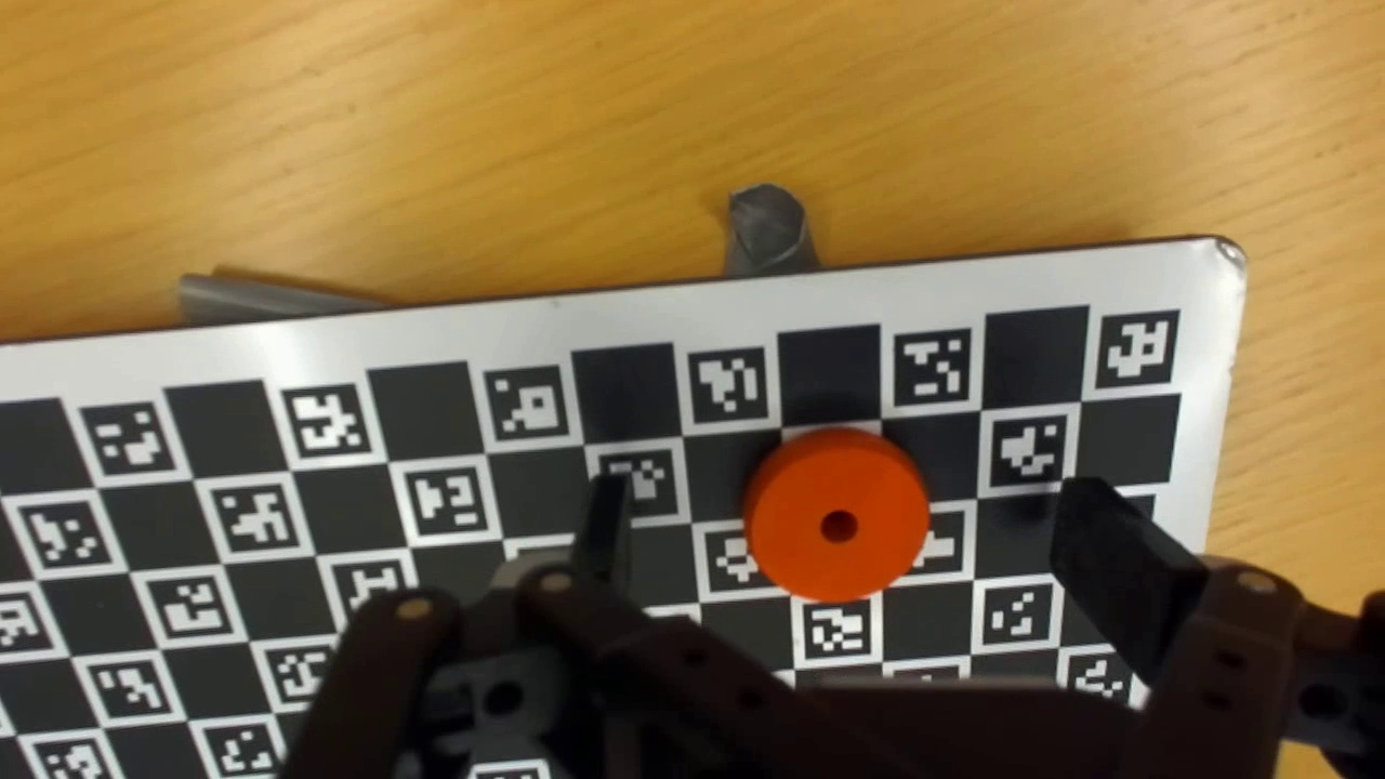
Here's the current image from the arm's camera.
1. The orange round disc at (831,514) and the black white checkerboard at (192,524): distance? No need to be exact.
132 millimeters
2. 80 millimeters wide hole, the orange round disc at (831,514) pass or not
yes
